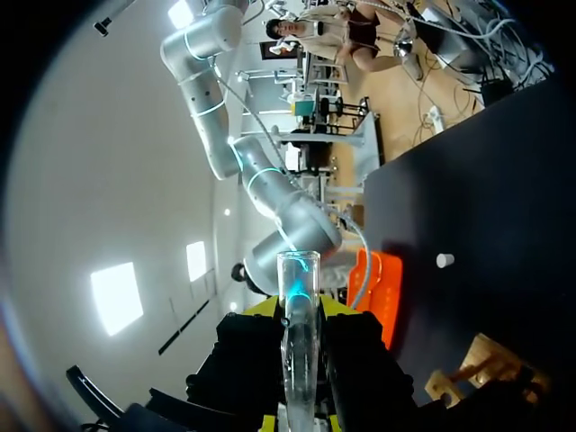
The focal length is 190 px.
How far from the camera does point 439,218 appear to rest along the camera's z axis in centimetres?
26.5

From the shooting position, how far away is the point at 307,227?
0.324 metres

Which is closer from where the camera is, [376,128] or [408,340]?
[408,340]

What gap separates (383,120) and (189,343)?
13.259 ft

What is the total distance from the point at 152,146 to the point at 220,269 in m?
2.839

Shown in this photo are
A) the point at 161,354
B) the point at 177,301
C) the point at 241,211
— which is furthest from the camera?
the point at 241,211

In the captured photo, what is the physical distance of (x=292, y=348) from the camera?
0.375 ft

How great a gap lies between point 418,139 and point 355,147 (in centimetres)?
134.7

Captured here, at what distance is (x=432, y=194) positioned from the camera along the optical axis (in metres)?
0.283

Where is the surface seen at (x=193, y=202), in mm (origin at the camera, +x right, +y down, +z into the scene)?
(-1762, -384, 2904)

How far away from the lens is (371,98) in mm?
1926

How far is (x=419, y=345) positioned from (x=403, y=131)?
173.4 cm

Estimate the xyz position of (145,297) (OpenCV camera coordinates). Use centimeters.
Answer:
(-169.8, 80.3, 151.8)

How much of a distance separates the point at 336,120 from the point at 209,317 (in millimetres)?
4836

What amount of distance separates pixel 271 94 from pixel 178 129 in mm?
3743

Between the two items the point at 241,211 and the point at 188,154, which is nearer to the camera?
the point at 188,154

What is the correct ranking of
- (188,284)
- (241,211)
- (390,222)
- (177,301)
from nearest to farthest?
(390,222)
(177,301)
(188,284)
(241,211)

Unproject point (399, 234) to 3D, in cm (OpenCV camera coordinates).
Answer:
(24.1, 2.1, 41.0)

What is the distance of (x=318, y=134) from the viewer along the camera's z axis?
2.163 m

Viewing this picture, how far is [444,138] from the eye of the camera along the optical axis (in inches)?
8.89

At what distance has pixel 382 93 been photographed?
1.628 metres

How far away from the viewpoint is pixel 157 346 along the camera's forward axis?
1.475 metres

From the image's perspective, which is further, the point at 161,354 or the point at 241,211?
the point at 241,211
